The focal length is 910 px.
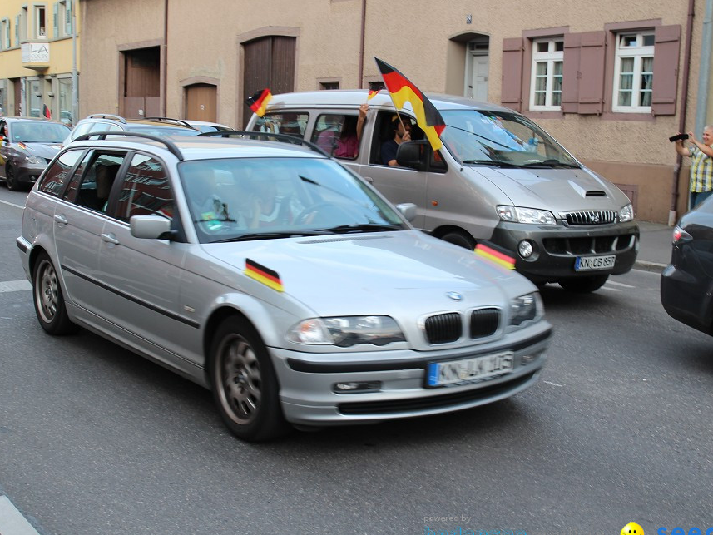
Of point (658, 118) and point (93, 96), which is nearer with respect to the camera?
point (658, 118)

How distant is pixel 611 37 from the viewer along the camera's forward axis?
16.8 m

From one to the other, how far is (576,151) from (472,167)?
913 cm

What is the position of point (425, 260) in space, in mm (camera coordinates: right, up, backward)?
(394, 38, -5200)

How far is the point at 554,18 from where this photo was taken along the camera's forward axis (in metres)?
17.7

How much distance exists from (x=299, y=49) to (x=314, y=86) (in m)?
1.38

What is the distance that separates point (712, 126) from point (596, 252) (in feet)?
23.1

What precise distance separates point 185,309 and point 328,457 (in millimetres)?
1227

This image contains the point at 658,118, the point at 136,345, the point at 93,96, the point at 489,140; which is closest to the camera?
the point at 136,345

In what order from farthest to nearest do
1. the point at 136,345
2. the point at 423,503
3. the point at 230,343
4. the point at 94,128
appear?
the point at 94,128
the point at 136,345
the point at 230,343
the point at 423,503

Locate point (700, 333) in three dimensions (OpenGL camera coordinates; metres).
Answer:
(3.00, -0.57, -7.95)

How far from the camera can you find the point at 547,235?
8.22 m

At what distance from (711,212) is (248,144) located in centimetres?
339

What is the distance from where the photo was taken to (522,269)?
821 centimetres

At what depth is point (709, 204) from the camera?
6.71 m

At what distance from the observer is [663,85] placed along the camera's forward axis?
52.0 feet

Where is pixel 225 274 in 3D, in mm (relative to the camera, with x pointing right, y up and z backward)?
(-701, -40, -4902)

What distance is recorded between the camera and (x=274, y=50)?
86.5 feet

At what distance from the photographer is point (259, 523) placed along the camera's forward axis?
3.86 meters

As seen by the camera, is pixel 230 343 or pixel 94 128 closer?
pixel 230 343

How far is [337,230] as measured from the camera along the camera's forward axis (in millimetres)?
5636

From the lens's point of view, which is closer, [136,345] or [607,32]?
[136,345]

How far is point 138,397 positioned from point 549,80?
47.4ft
